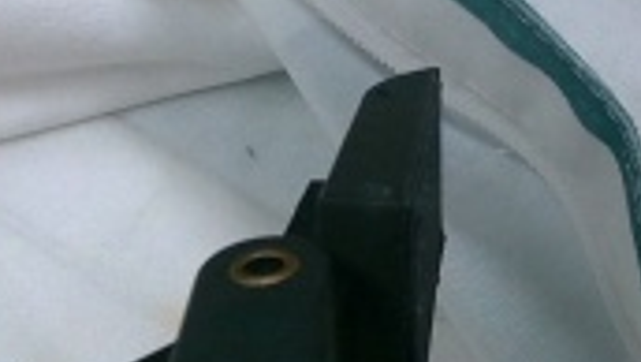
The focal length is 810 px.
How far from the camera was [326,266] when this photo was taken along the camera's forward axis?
73mm

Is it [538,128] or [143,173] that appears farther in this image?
[143,173]

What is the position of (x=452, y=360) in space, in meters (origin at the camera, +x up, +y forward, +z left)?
(-0.043, 0.198, -0.032)

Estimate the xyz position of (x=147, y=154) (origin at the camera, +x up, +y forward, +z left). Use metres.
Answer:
(0.007, 0.226, 0.044)

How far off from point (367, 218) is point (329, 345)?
14 mm

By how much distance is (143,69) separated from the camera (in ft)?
0.729

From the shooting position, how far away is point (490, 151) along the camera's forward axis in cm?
15.7

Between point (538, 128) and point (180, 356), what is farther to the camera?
point (538, 128)

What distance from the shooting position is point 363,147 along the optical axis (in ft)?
0.275

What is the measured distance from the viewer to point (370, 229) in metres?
0.074

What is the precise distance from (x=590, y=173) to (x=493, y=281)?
0.034 meters

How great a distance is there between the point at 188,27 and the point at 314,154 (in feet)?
0.151

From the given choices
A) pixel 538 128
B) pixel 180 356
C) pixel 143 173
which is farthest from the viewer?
pixel 143 173

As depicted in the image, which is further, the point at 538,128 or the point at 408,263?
the point at 538,128

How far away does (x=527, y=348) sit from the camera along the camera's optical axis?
0.147 meters

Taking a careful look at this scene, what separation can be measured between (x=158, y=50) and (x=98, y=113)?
27mm

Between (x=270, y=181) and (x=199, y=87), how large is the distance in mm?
33

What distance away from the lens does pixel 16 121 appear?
0.227m

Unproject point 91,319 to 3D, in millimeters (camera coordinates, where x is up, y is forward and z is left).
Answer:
(-31, 207, 51)

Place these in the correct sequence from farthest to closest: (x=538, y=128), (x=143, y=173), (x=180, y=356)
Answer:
1. (x=143, y=173)
2. (x=538, y=128)
3. (x=180, y=356)

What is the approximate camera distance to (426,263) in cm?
8.0

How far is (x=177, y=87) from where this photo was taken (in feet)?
0.751

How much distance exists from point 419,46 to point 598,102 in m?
0.039
